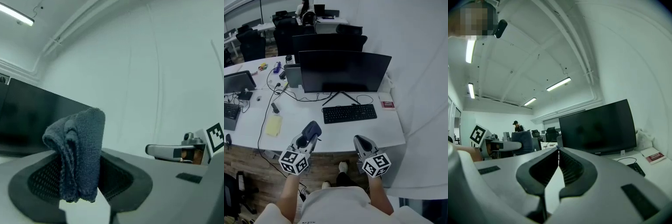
- Depth-wise, the cloth seen at (78, 149) or point (46, 41): which comes first? Answer in JSON.
- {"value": "cloth seen at (78, 149)"}
- closer one? point (141, 65) / point (78, 77)
Answer in JSON.
- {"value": "point (141, 65)"}
- The cloth seen at (78, 149) from point (78, 77), distance? Measure in mm. Answer in JSON.
- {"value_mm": 1651}
- Of point (69, 41) and point (18, 83), which lies nearer to the camera? Answer in JSON.
- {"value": "point (18, 83)"}
- how far is it point (46, 41) to point (69, 41)
Measure in mm. Answer in JSON.
- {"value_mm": 857}
- If you measured straight from point (142, 126) to point (11, 18) with a ruler, what would you get? Measure in mm. Answer in JSON.
- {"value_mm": 3811}
